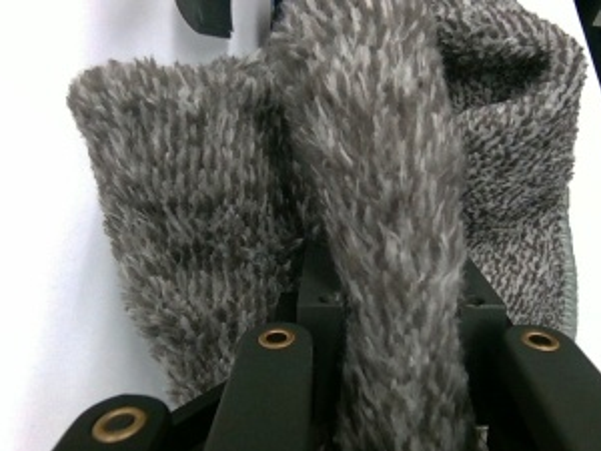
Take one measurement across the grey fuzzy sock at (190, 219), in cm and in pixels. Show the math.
True size ≈ 3.8 cm
Opposite edges: (112, 242), (282, 193)
Size in the image = √((282 − 112)² + (242 − 193)²) = 177 px
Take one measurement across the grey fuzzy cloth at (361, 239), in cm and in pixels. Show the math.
True size ≈ 11.5 cm
Opposite edges: (111, 239), (567, 239)
Size in the image = 567 − 111 = 456 px
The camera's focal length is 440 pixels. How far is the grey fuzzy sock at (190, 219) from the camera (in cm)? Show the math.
Distance = focal length × true size ÷ size in the image = 440 × 3.8 ÷ 177 = 9.4 cm
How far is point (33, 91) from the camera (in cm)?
15.6
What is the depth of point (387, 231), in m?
0.075
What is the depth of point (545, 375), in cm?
6.3
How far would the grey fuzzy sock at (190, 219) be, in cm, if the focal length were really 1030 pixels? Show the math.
Distance = focal length × true size ÷ size in the image = 1030 × 3.8 ÷ 177 = 22.1 cm
